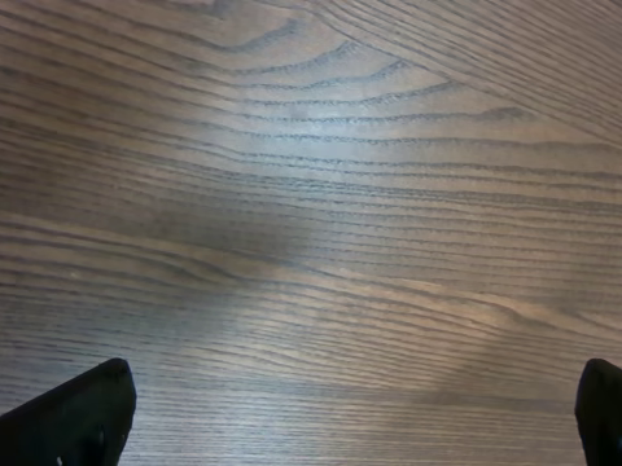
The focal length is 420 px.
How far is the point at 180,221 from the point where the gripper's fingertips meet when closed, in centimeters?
14.7

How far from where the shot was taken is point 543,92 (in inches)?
9.86

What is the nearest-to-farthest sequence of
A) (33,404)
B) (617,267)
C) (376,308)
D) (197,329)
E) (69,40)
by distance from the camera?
(33,404) < (69,40) < (197,329) < (376,308) < (617,267)

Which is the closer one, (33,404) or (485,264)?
(33,404)

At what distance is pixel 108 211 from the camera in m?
0.21

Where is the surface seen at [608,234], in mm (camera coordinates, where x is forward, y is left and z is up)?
(287, -217, -1)

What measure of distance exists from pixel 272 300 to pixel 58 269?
103 mm

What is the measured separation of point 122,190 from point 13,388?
110mm

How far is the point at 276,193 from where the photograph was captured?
225 mm

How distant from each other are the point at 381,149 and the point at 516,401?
21.6cm

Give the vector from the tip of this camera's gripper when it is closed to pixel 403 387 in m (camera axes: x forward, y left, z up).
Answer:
(0.176, -0.053, -0.068)

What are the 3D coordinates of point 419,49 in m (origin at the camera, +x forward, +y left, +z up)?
(0.227, -0.060, 0.101)

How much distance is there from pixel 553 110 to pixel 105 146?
0.26 meters

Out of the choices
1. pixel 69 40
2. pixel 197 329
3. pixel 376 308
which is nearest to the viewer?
pixel 69 40

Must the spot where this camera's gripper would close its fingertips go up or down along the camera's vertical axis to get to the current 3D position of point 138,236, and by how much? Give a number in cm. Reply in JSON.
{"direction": "up", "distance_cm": 3.2}

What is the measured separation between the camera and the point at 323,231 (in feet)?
0.77

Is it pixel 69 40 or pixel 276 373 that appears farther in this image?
pixel 276 373

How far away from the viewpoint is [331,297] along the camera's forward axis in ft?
0.80

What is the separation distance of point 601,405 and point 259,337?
18.7 cm

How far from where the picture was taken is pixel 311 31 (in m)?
0.21

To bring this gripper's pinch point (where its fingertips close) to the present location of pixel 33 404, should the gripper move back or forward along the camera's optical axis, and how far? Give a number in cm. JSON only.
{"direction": "back", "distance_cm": 2.0}

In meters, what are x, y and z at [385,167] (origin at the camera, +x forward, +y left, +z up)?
(0.236, -0.043, 0.037)

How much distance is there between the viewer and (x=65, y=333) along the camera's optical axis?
0.21 m

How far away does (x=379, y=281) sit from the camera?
0.820 feet

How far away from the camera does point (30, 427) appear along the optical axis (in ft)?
0.23

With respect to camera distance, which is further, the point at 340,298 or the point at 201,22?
the point at 340,298

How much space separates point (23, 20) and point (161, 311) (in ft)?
0.46
